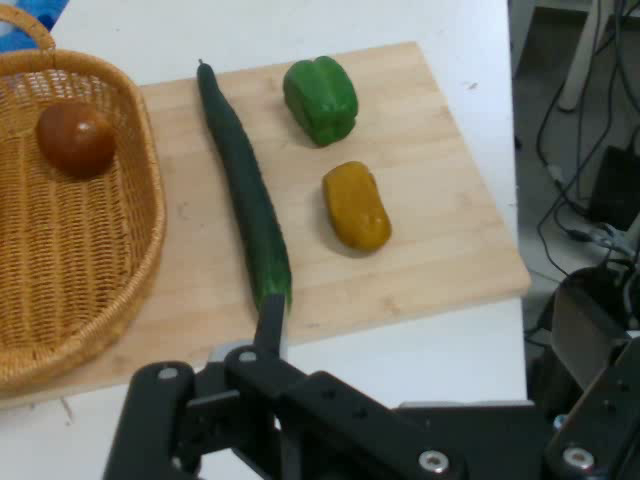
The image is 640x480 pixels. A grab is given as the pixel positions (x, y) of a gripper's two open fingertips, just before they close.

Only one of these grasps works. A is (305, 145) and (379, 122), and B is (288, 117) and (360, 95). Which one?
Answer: B

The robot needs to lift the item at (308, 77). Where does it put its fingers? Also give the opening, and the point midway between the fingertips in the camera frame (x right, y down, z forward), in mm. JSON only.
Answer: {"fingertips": [[287, 115], [358, 92]], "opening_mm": 84, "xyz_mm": [3, -145, 646]}

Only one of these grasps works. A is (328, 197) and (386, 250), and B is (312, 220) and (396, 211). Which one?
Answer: B

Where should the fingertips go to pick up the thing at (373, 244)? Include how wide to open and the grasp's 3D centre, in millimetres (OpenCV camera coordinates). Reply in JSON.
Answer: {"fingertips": [[317, 223], [389, 206]], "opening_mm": 73, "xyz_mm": [32, -23, 581]}

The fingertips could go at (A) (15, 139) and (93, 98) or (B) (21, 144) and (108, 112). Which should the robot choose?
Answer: B

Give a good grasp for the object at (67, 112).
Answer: [[31, 158], [121, 125]]

